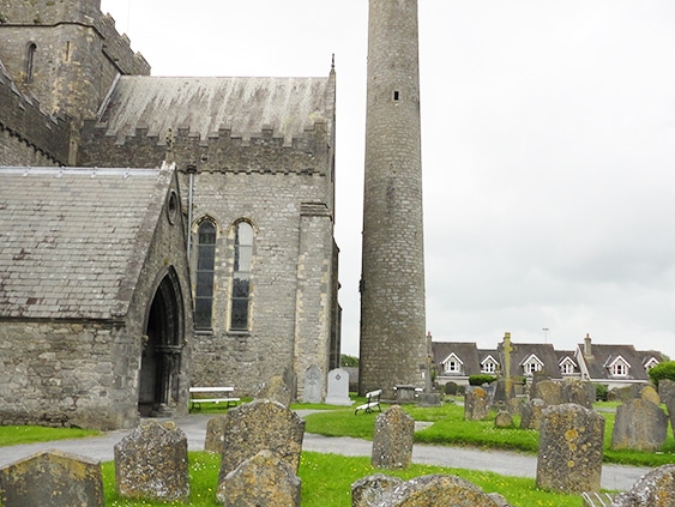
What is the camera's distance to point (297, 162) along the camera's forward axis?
23.1 m

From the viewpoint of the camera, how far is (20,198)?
15.3 meters

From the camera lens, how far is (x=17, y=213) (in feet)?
48.7

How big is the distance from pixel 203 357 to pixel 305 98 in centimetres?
1117

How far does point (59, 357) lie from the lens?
497 inches

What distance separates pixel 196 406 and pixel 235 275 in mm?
5530

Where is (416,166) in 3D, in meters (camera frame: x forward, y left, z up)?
(27.11, -3.31, 3.63)

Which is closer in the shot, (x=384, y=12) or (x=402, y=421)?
(x=402, y=421)

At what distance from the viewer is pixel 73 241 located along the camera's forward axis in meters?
14.1

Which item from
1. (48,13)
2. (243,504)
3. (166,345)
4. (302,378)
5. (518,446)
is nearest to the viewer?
(243,504)

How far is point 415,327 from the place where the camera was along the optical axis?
26007 millimetres

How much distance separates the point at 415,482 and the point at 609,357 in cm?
5371

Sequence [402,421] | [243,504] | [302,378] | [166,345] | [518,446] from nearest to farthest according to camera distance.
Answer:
[243,504]
[402,421]
[518,446]
[166,345]
[302,378]

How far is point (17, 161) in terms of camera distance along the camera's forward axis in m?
20.1

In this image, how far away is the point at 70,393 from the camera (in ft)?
41.0

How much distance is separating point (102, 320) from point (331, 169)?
49.3ft

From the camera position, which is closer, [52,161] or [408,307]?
[52,161]

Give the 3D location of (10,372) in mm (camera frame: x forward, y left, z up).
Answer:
(12655, 6315, -2305)

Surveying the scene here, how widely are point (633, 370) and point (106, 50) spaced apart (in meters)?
44.2

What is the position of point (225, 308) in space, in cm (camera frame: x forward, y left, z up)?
(2248, 385, -192)

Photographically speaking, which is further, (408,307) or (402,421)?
(408,307)

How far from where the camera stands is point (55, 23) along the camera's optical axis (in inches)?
982

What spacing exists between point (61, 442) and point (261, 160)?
14.2 m
